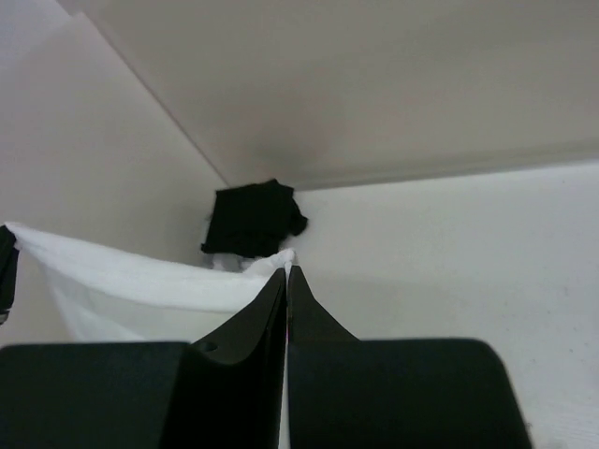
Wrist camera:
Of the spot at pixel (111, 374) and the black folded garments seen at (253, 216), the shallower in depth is the spot at pixel (111, 374).
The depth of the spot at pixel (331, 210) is 82.8 centimetres.
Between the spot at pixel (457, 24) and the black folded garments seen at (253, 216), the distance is 52.4 centimetres.
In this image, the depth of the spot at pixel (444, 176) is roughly 73.6 centimetres.
